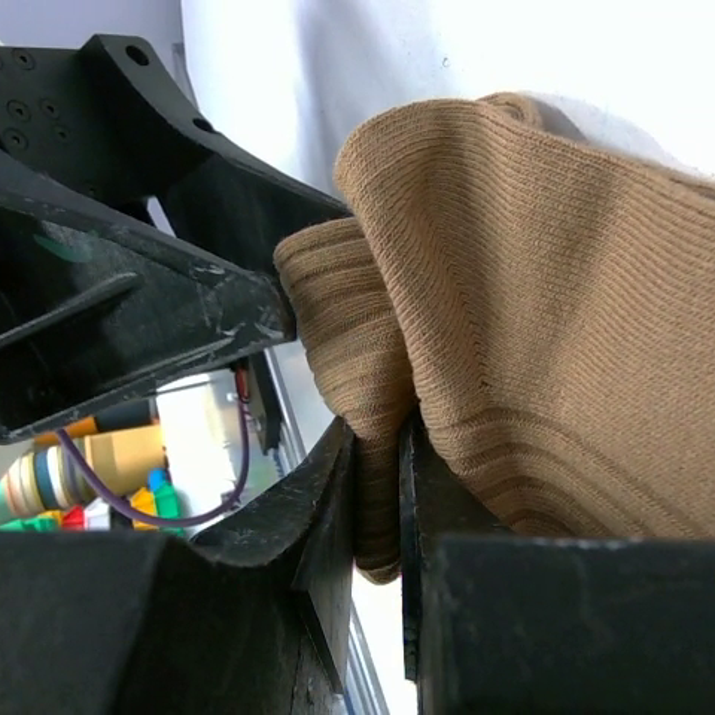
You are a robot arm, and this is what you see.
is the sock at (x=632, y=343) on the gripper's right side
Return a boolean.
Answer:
true
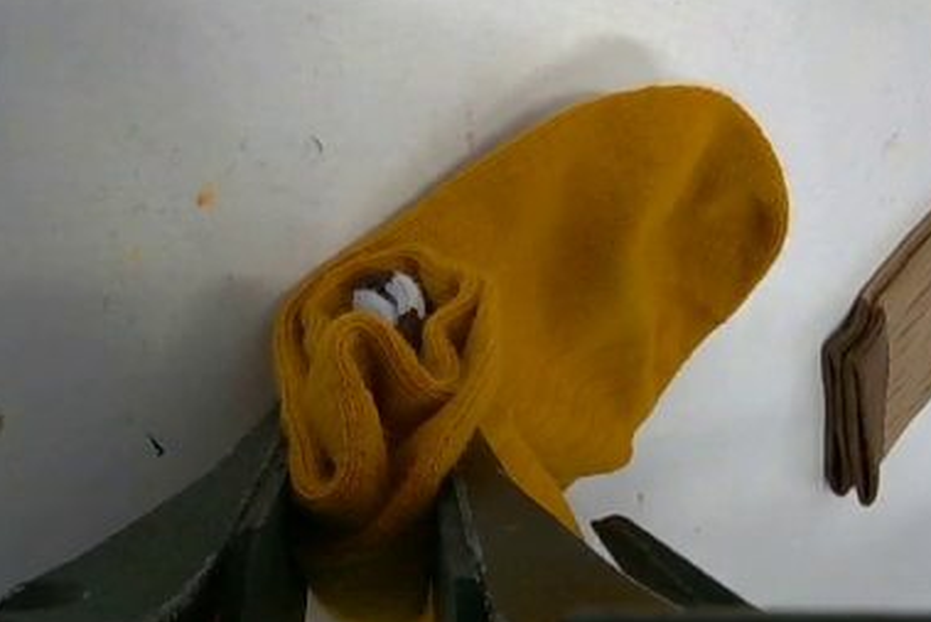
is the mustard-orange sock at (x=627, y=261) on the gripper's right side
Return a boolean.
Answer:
true
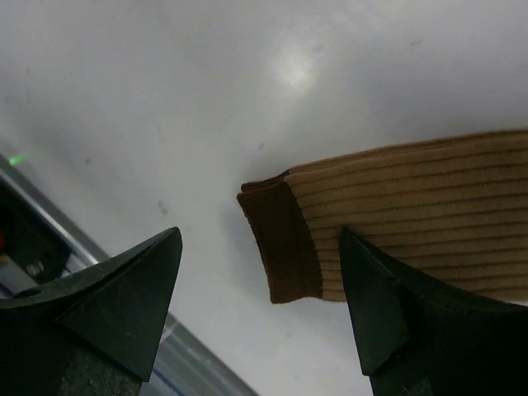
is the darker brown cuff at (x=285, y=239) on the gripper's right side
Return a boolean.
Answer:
true
